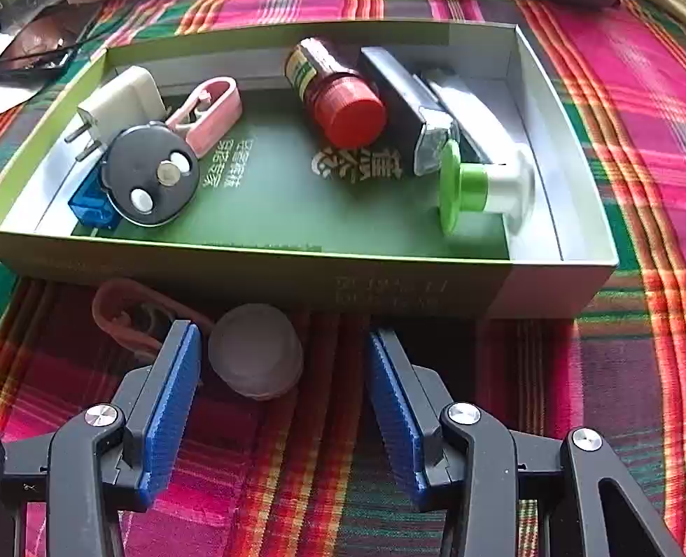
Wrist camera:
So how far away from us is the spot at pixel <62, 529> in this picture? 4.7 cm.
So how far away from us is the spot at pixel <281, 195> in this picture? 17.6 cm.
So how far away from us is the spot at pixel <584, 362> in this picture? 13.3 cm.
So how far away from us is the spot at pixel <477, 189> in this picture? 14.2 cm.
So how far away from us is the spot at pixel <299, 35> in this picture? 19.9 cm.
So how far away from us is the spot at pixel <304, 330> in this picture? 14.6 cm.
